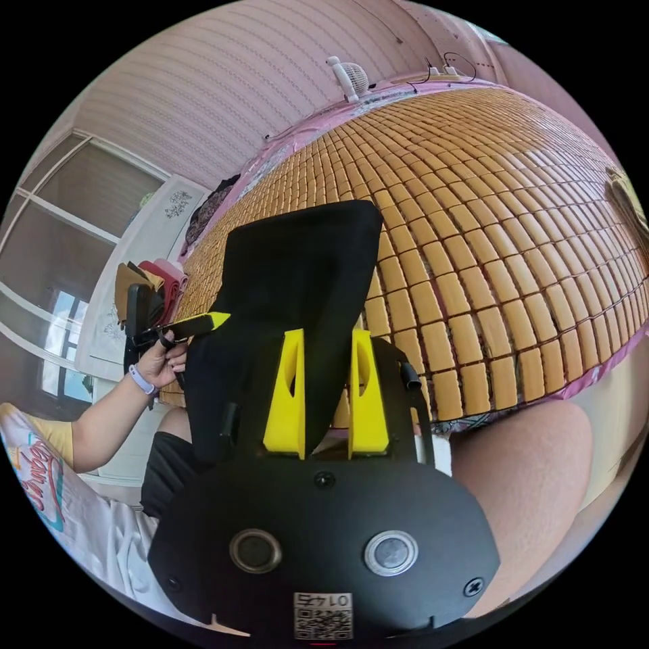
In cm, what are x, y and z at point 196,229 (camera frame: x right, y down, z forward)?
(-99.5, -76.9, 112.3)

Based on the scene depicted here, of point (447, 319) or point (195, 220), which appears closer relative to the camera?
point (447, 319)

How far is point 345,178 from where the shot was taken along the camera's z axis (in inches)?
12.54

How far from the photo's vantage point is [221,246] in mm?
620

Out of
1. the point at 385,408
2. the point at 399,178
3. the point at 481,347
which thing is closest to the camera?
the point at 385,408

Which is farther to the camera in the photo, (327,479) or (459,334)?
(459,334)

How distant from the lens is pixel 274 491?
0.133 ft

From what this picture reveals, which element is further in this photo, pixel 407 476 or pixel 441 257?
pixel 441 257

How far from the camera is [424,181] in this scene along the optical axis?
211mm

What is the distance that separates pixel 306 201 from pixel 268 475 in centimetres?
47.8

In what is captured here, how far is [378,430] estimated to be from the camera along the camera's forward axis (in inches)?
2.45

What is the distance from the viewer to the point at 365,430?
0.062 metres

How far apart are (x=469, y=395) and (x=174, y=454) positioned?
58.4 centimetres

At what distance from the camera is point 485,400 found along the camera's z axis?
0.126 meters

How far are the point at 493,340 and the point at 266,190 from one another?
2.500 ft

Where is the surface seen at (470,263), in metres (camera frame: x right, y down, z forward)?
(0.151, -0.071, 0.158)

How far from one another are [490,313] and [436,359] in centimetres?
7.0

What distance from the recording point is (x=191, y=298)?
0.654 m

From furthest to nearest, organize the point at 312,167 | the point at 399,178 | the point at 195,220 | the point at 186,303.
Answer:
the point at 195,220 > the point at 186,303 > the point at 312,167 > the point at 399,178

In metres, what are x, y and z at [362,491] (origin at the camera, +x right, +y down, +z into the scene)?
(0.010, 0.044, 0.040)

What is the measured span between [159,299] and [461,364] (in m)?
1.058

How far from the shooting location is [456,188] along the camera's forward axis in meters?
0.178

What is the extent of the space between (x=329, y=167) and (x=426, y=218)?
0.334 meters
